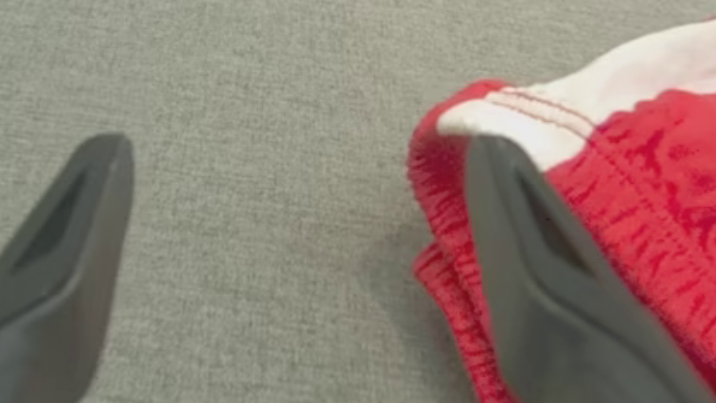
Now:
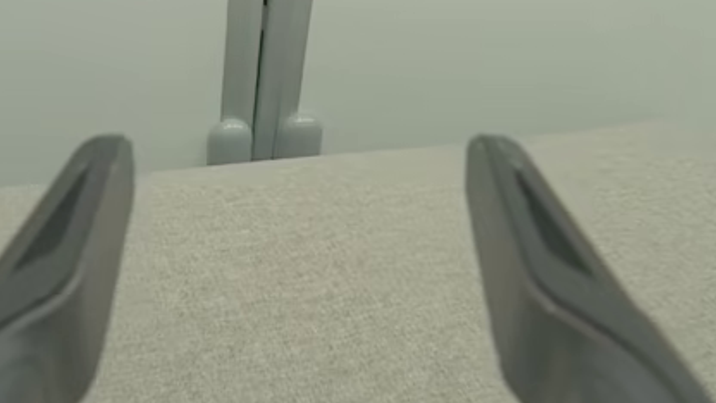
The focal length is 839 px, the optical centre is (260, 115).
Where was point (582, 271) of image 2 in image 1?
on the gripper
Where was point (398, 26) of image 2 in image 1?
out of view
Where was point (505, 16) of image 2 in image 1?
out of view
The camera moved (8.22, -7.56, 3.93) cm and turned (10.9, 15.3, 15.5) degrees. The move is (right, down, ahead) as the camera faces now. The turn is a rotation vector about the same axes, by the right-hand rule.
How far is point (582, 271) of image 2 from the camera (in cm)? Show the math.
Match in image 1: it moves with the camera, so can't triangulate
Depth ~ 8.4 cm
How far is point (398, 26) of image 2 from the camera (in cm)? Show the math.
Match in image 1: out of view, so can't triangulate
Depth ~ 74.2 cm
